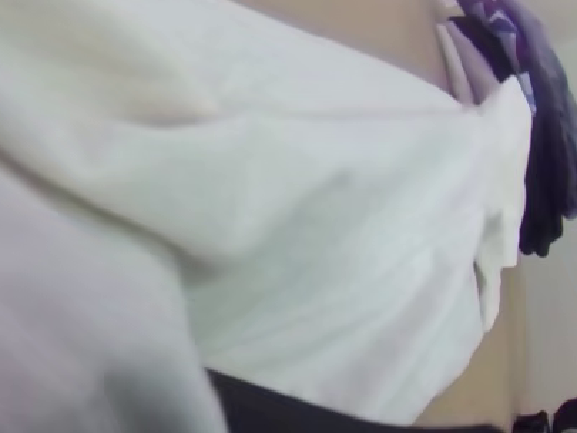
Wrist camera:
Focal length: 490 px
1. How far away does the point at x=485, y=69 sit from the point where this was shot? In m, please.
0.527 m
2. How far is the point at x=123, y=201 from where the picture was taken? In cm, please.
10.7 cm
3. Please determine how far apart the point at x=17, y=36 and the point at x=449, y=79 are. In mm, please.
509 mm
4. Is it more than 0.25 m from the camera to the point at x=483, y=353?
yep
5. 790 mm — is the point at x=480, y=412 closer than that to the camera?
yep
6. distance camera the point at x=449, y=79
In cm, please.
52.6 cm
